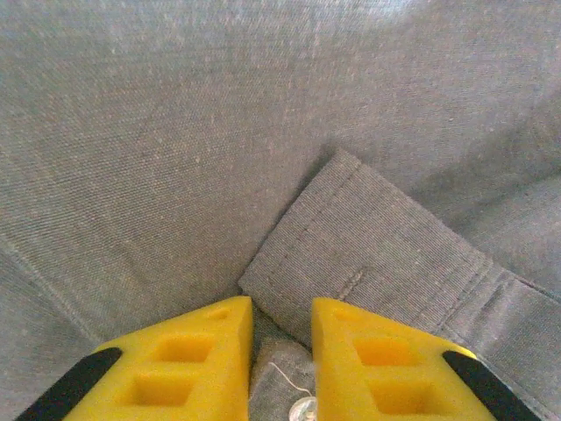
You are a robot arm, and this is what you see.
> From the camera, how far is the stitched cuff at (377, 264)? Use a full sentence.
The estimated depth of the stitched cuff at (377, 264) from the camera is 9.1 centimeters.
> Need depth of point (159, 268) from the camera. Use a full sentence.
The camera is separated from point (159, 268) by 8.5 centimeters.
> From where this photo was taken, how far away is point (131, 265)? Use a full sentence.
From the look of it, point (131, 265) is 8.1 centimeters from the camera.
> Kindly provide the distance between the stitched cuff at (377, 264) and point (159, 268). Use a full sentence.
The vector from the stitched cuff at (377, 264) to point (159, 268) has a length of 5.6 centimeters.
> So how far away from us is point (264, 190) in this picture? Use a full sentence.
The camera's distance to point (264, 190) comes out to 9.0 centimeters.
> Between point (112, 177) and point (283, 312), which is nearer the lens? Use a full sentence.
Point (283, 312) and point (112, 177) differ in depth, and the closer of them is point (112, 177).
> Let me know whether point (280, 199) is farther from the camera than 4.6 centimeters.
yes
> Does point (19, 265) lie beyond 10 centimeters of the camera?
no
